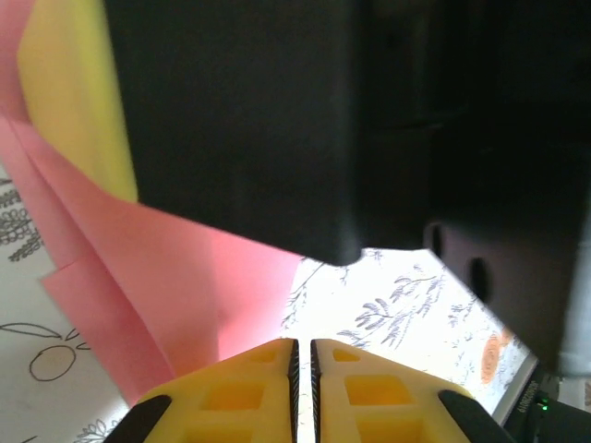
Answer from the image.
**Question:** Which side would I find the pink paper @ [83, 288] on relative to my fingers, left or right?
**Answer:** Going by the photo, left.

